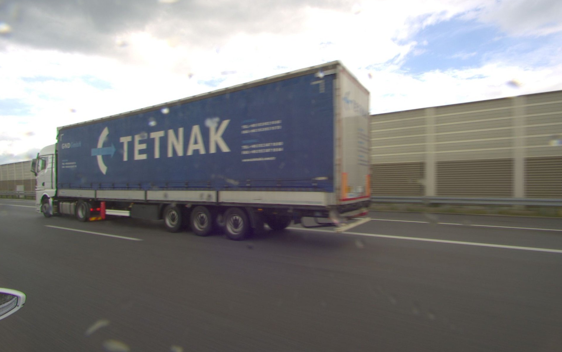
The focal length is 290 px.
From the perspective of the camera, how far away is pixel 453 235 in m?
8.32

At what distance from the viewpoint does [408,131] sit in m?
17.5

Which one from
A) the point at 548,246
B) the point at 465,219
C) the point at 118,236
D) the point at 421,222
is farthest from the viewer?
the point at 465,219

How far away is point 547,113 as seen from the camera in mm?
14123

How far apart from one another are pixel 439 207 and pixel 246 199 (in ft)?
43.2

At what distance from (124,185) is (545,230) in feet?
46.7

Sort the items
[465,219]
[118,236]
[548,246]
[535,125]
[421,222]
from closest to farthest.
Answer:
1. [548,246]
2. [118,236]
3. [421,222]
4. [465,219]
5. [535,125]

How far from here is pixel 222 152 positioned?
802 cm

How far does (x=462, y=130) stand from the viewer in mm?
16020

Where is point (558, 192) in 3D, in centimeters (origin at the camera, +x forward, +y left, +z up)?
(1377, -1323, -76)

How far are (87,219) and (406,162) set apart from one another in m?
16.6

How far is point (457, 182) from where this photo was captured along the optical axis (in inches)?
629

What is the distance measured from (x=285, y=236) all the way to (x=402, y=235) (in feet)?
10.9

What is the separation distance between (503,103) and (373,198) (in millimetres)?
13815

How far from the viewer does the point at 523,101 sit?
14593 millimetres

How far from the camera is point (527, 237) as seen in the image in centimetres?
792

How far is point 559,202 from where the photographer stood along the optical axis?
40.7 feet

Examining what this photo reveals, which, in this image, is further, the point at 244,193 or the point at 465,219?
the point at 465,219

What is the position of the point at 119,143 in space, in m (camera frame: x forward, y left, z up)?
(10.77, 6.00, 1.15)

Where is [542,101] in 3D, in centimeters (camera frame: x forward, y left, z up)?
(1422, -1278, 351)

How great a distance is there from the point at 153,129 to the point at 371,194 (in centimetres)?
737

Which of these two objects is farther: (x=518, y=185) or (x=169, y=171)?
(x=518, y=185)
